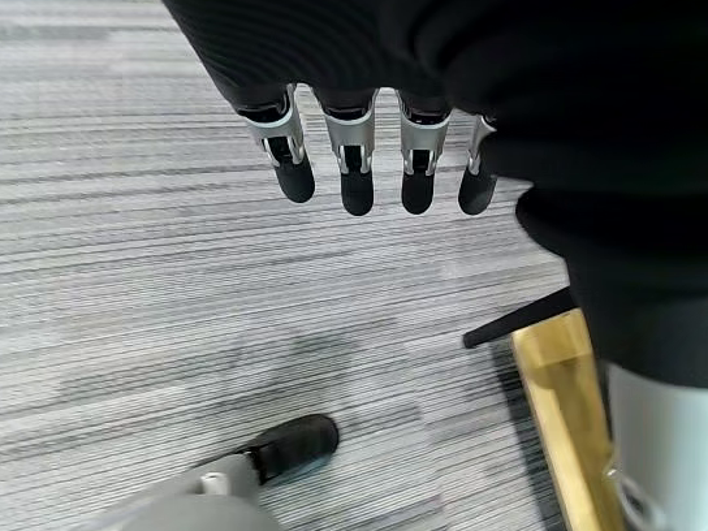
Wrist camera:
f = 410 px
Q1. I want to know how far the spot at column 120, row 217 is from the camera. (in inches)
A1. Roughly 22.8 in from the viewpoint.

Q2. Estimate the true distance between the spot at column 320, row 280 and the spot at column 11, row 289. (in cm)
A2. roughly 37.6 cm

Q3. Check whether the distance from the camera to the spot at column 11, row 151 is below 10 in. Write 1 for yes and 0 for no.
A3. 0

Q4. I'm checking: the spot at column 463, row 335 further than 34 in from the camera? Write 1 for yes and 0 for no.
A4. 0

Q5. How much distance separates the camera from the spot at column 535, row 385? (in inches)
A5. 19.5 in from the camera.

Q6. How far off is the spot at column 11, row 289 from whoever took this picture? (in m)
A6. 0.526 m from the camera.

